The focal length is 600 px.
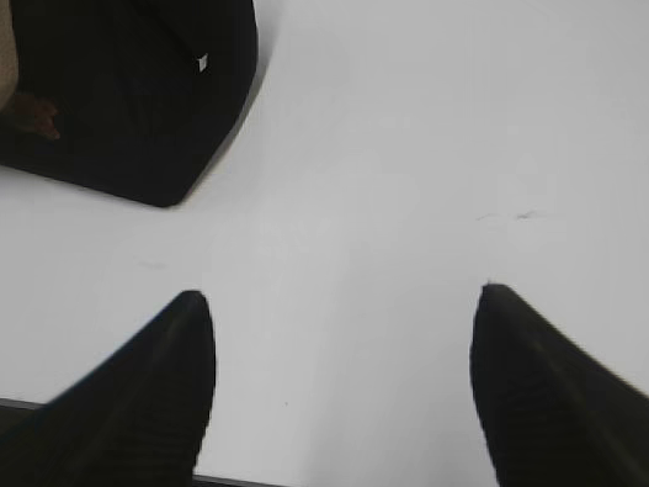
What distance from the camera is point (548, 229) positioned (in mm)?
391

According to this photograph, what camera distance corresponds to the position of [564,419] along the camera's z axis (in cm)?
7.8

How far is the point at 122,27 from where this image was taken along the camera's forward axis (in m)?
0.319

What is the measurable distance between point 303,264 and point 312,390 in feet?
0.259

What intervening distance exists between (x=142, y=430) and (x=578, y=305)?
0.334m

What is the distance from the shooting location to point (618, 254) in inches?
14.98

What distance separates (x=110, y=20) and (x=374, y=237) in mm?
198

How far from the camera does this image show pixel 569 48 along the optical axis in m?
0.465

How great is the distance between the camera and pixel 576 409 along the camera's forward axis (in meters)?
0.077

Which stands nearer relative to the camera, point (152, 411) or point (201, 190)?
point (152, 411)

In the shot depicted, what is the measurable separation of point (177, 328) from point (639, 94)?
1.465 ft

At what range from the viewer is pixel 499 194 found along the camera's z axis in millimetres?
405

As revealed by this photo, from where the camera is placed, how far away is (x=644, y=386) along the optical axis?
0.342 m

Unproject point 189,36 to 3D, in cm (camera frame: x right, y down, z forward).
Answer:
(-8.0, -12.2, 35.5)

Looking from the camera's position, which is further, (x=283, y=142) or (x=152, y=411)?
(x=283, y=142)

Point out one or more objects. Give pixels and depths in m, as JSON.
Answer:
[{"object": "bag", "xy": [116, 59], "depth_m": 0.330}]

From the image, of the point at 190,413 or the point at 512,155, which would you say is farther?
the point at 512,155

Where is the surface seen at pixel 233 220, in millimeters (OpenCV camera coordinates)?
(-60, -16, 403)
